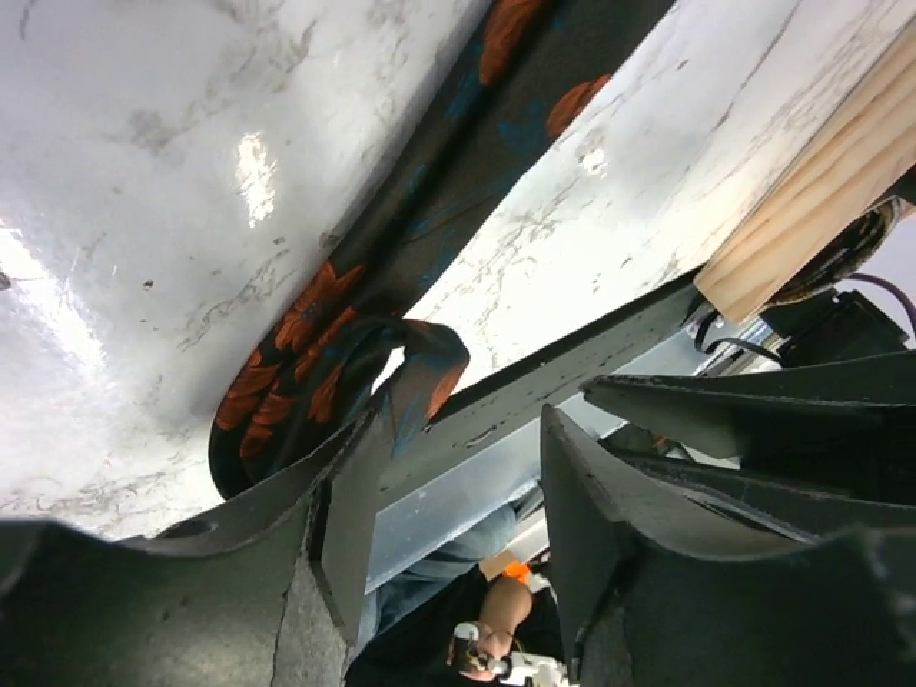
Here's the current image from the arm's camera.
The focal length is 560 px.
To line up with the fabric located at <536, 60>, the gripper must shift right.
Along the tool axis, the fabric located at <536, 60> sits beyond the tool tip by 4 cm.
